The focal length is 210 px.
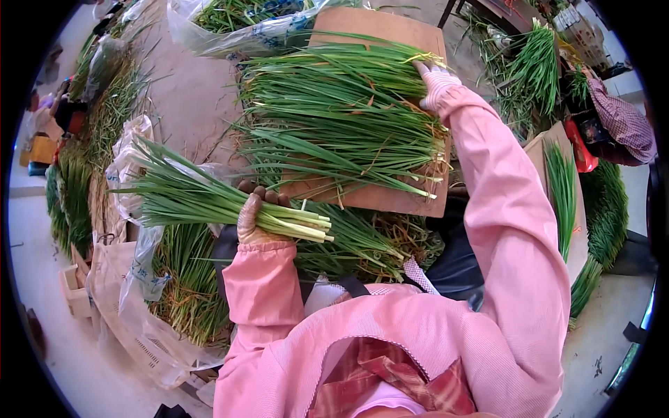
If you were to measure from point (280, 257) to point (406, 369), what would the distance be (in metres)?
0.229

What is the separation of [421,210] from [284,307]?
12.47 inches

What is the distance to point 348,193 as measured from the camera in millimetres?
410

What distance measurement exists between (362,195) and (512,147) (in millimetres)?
285

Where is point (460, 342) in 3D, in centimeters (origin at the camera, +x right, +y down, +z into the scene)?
(11.3, 12.0, 14.5)

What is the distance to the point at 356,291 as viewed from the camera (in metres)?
0.381

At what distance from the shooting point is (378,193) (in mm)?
411

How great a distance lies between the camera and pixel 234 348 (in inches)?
10.87

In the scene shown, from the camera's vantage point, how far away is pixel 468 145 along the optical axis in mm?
271

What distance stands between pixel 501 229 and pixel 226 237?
1.389 ft

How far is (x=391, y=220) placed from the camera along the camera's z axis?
56.2 centimetres

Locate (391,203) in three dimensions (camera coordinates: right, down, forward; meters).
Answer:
(0.108, -0.016, 0.415)

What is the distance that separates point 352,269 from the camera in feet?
1.773

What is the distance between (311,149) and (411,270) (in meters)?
0.340

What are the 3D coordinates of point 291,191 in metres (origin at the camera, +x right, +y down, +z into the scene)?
(-0.091, -0.041, 0.415)

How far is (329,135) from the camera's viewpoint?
396 mm

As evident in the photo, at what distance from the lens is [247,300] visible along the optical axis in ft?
0.903
